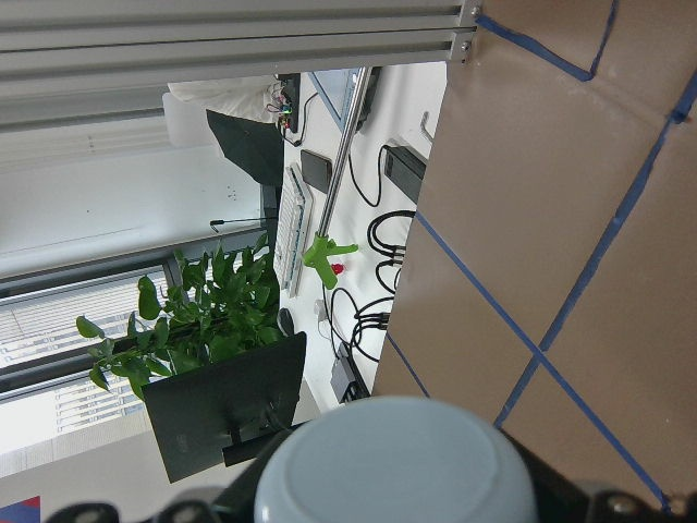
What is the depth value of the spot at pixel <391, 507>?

Approx. 107 millimetres.

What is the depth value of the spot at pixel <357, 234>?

Approx. 998 millimetres.

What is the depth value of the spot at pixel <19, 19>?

Approx. 317 millimetres.

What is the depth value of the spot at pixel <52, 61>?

Approx. 335 millimetres.

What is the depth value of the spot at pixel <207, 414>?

Approx. 1020 millimetres.

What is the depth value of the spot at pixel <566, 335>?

Approx. 461 millimetres.

